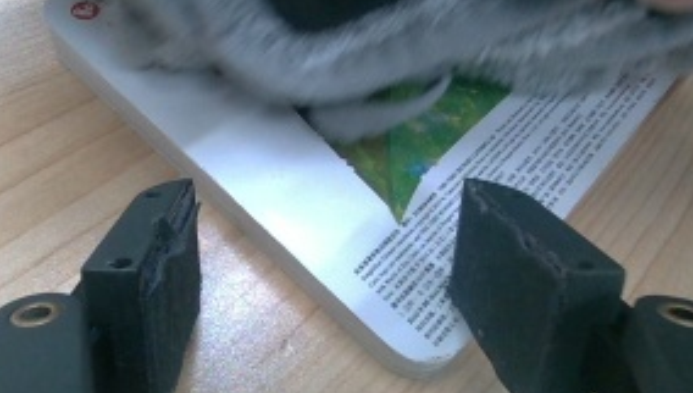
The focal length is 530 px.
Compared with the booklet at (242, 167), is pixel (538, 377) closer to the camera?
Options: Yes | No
Yes
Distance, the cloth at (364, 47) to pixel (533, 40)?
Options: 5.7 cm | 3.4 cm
3.4 cm
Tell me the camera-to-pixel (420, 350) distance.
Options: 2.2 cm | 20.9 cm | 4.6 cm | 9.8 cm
9.8 cm
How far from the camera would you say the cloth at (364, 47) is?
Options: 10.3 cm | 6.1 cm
10.3 cm
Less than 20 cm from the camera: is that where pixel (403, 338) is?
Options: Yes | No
Yes
